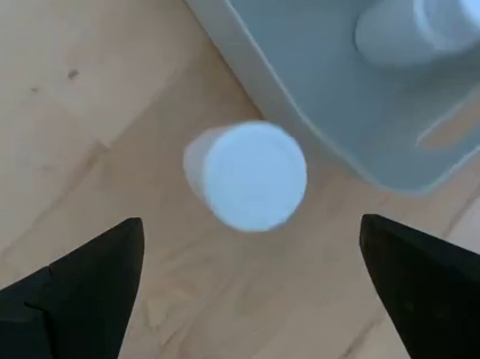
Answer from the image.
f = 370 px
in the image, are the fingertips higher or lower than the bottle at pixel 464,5 Lower
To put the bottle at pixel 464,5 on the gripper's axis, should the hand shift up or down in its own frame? Up
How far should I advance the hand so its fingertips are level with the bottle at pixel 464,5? 62 millimetres
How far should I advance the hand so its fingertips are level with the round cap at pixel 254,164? 19 millimetres
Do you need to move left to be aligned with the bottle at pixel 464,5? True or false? False
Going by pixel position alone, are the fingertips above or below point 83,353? Above
